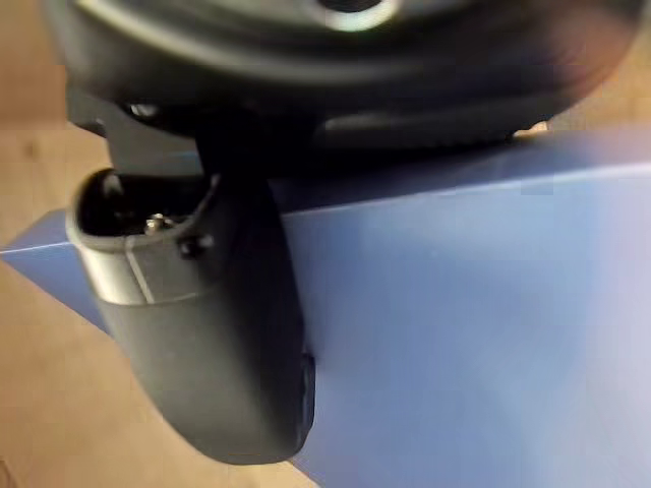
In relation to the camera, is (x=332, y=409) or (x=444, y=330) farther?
(x=332, y=409)

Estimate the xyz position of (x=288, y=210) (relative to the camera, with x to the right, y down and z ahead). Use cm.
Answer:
(-1.0, -0.9, 7.2)

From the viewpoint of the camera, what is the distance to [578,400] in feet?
0.285

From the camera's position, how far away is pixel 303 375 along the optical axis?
82 millimetres

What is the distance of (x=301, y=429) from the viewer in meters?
0.079

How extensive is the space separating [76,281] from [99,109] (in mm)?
106

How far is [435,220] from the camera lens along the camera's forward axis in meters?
0.063

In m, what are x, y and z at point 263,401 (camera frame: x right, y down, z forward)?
(-0.014, 0.033, 0.065)

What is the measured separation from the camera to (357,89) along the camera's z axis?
0.152 ft

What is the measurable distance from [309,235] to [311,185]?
0.014 m

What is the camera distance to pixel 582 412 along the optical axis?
0.090m

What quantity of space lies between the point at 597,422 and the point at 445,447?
4.8cm

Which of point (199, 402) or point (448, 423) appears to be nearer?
point (199, 402)

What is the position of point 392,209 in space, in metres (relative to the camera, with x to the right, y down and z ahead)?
(0.013, -0.008, 0.065)

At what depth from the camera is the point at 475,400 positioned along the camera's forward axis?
93 mm

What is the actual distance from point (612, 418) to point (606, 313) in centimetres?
4.7

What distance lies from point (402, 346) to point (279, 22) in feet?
0.255

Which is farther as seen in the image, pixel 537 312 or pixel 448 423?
pixel 448 423

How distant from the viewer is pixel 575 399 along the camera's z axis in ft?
0.285

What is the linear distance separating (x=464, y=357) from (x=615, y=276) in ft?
0.127

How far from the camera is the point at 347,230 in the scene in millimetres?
70
